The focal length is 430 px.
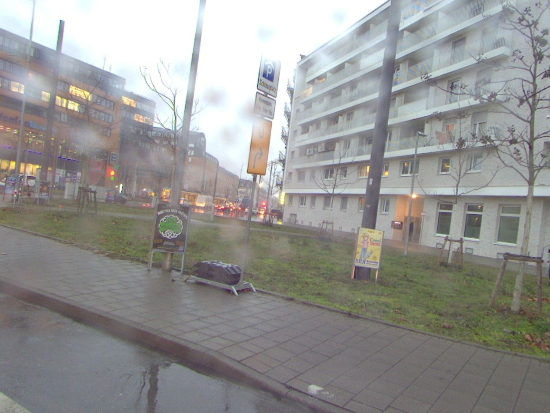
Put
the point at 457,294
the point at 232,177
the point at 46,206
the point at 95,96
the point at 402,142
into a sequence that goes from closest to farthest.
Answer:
1. the point at 232,177
2. the point at 457,294
3. the point at 95,96
4. the point at 46,206
5. the point at 402,142

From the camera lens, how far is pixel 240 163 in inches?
280

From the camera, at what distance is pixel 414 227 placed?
3505cm

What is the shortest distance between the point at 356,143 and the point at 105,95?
28.8 meters

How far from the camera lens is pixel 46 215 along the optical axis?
1656 centimetres

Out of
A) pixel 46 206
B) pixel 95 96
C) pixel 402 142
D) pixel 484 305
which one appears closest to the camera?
pixel 484 305

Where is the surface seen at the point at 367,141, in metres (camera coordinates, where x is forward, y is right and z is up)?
(42.08, 9.19, 6.18)

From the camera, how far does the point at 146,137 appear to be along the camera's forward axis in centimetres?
1259

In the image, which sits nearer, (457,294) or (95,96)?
(457,294)

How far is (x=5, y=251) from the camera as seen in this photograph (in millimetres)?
8674

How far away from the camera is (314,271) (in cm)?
1091

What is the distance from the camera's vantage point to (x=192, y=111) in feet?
27.5

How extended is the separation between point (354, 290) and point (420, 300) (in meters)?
1.33

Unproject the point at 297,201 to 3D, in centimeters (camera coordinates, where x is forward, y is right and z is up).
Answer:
(5631, 297, 57)

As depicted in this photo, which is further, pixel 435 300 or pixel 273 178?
pixel 435 300

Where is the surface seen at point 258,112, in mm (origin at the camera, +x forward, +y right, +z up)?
(6992, -247, 1448)

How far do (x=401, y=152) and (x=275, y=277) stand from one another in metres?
28.1

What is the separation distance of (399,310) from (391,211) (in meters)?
30.6

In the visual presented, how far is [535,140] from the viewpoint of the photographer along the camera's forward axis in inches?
298

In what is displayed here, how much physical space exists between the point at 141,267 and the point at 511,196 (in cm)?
2379

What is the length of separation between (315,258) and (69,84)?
37.0ft

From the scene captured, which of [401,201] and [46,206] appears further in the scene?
[401,201]

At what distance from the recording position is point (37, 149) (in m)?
16.8
